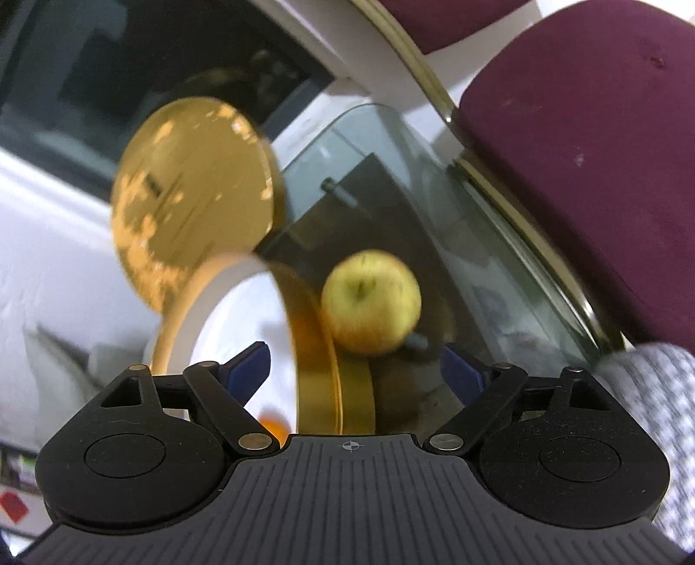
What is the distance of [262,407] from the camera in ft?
1.04

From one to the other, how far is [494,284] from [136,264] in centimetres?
54.7

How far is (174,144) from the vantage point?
41.0 centimetres

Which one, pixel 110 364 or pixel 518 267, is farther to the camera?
pixel 110 364

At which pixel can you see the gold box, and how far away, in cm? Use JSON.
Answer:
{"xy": [330, 374], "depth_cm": 23.6}

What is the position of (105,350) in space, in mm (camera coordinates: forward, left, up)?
(652, 653, -187)

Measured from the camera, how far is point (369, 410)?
0.25 meters

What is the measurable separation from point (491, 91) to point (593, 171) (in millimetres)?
152

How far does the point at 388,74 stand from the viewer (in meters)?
0.37

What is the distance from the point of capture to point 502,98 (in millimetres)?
281

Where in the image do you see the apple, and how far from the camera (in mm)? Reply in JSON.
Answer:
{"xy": [372, 302], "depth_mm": 229}

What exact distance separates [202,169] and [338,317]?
0.32 metres

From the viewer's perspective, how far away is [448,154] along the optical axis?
37.8cm

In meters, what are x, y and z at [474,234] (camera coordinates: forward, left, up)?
(0.308, -0.119, 0.044)

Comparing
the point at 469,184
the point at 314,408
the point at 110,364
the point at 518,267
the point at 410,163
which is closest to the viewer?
the point at 314,408

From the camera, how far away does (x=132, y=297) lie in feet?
1.86

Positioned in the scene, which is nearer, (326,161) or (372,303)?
(372,303)

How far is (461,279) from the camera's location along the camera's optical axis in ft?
0.99

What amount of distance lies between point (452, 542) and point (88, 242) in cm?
67.9
